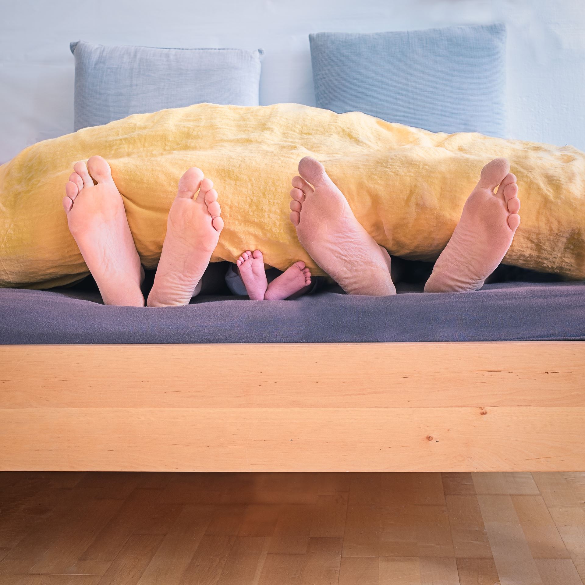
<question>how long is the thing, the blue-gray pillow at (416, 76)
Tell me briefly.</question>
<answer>Estimated 0.57 m.</answer>
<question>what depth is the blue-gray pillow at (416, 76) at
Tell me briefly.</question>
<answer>2.63 m.</answer>
